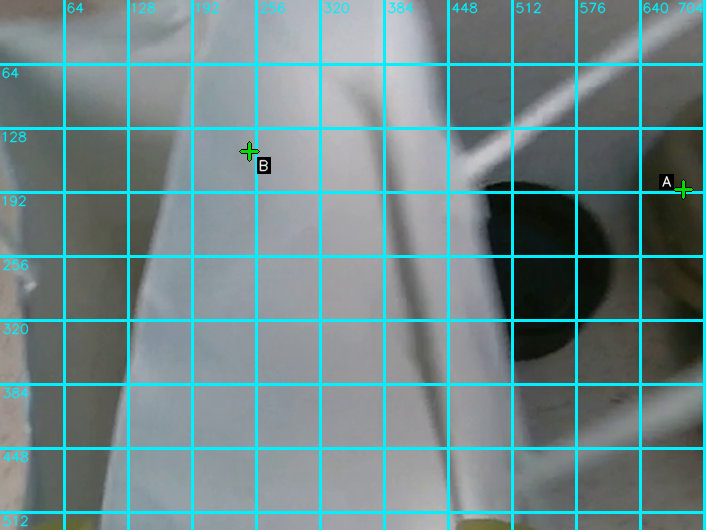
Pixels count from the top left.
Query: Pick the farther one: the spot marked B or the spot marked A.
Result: The spot marked A.
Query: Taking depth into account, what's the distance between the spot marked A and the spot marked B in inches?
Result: 10.3 inches.
